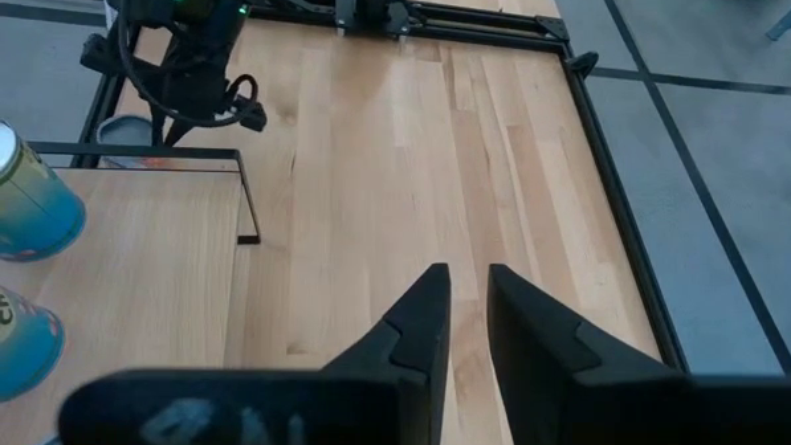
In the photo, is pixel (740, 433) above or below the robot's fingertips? below
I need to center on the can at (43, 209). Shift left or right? left
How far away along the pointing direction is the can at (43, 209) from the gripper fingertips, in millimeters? 187
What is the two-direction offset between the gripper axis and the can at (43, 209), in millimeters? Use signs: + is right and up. (-281, -48)
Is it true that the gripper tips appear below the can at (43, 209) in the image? yes
